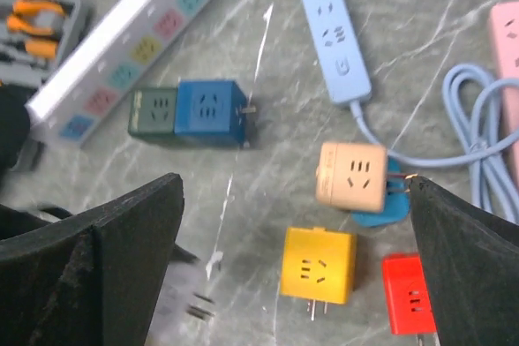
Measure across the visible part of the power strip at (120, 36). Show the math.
Physical size ≈ 7.6 cm
Edges: (102, 20), (151, 64)
Size in the image = √((151 − 102)² + (64 − 20)²) = 66 px
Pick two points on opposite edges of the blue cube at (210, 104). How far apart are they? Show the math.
Physical size ≈ 6.9 cm
Edges: (209, 145), (212, 81)
Size in the image = √((212 − 209)² + (145 − 81)²) = 64 px
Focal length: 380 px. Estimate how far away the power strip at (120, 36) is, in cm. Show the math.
Depth = focal length × physical size / size in the image = 380 × 7.6 / 66 = 43.8 cm
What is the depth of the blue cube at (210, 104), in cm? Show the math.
Depth = focal length × physical size / size in the image = 380 × 6.9 / 64 = 41.0 cm
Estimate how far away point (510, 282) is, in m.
0.073
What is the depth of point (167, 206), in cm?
13.3
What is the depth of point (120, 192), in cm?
46.2
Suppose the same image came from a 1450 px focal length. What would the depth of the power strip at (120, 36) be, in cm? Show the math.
Depth = focal length × physical size / size in the image = 1450 × 7.6 / 66 = 167.0 cm
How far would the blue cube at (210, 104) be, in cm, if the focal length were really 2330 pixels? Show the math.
Depth = focal length × physical size / size in the image = 2330 × 6.9 / 64 = 251.2 cm
